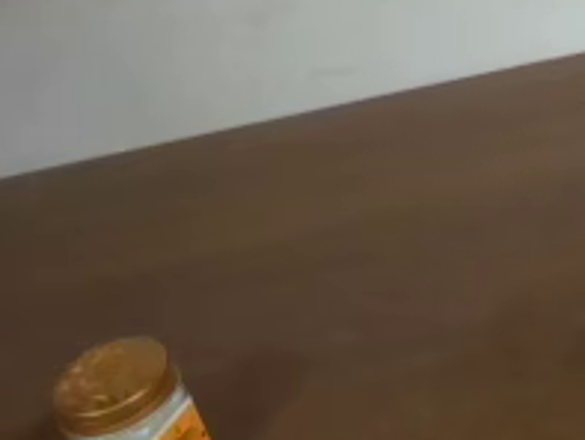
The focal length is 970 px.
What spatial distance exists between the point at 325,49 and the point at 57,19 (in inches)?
6.01

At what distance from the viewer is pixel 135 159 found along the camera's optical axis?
25.22 inches

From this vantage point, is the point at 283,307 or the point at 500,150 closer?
the point at 283,307

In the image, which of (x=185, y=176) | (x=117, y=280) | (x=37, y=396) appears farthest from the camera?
(x=185, y=176)

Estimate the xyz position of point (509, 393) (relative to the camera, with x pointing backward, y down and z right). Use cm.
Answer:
(-35.8, 6.5, 8.0)

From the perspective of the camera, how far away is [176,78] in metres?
0.62

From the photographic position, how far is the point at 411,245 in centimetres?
46.5

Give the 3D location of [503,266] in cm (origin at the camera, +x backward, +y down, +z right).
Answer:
(-42.8, 2.1, 9.4)

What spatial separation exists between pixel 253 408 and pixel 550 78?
11.67 inches

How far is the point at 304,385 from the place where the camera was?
400mm

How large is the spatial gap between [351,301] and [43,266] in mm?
186

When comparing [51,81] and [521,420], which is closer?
[521,420]

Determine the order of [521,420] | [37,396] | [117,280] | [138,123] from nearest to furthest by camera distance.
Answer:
[521,420] < [37,396] < [117,280] < [138,123]

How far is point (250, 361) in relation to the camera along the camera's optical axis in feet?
1.39

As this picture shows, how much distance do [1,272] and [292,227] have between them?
0.509 ft

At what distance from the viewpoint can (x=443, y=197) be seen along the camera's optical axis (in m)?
0.49

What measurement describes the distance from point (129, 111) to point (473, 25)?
0.717ft

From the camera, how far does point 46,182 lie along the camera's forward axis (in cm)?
64.5

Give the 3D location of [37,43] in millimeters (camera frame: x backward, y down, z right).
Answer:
(-619, -105, -144)

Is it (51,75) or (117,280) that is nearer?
(117,280)

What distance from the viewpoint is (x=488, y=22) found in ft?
1.95

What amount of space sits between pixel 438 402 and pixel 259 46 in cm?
31.0

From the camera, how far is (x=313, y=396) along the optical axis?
0.39 meters
